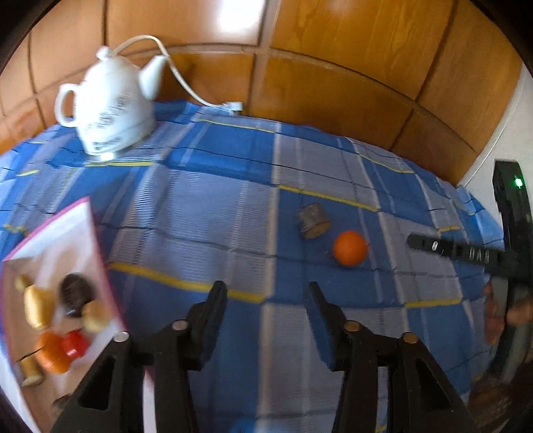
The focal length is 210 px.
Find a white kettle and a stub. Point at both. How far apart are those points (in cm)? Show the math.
White kettle: pixel (110, 110), depth: about 19.7 cm
Stub: pixel (313, 221), depth: about 21.3 cm
Gap in the image plane: about 32.9 cm
Depth gap = 21.3 - 19.7 = 1.6 cm
Straight-line distance = sqrt(gap in the image plane^2 + depth gap^2) = sqrt(32.9^2 + 1.6^2) = 32.9 cm
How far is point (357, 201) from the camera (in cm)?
29.1
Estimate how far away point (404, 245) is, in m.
0.26
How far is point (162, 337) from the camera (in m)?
0.07
